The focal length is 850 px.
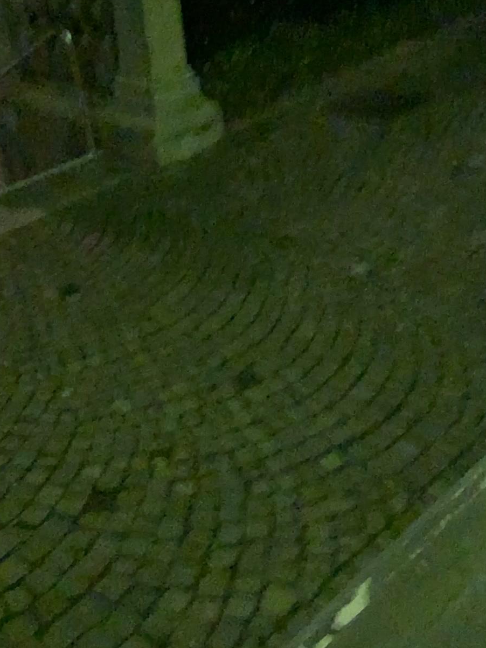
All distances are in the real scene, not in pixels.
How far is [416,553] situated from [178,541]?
0.79 meters

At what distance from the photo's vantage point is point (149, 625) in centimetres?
254

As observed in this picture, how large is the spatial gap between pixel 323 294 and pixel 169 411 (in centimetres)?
108

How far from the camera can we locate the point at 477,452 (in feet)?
9.81

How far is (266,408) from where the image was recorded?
337 centimetres

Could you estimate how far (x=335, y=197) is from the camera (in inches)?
188

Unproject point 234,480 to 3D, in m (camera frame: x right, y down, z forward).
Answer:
(-0.03, 0.56, 3.04)

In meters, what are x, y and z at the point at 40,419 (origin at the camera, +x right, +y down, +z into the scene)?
(-0.83, 0.39, 3.50)

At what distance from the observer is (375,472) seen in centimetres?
300

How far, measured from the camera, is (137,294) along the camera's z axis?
4347 millimetres

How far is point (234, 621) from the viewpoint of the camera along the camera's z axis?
251 cm

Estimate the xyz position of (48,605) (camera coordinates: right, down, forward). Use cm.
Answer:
(-60, 87, 265)

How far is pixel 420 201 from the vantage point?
4.59 metres

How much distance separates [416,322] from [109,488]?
1596 mm

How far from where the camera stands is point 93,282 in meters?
4.54
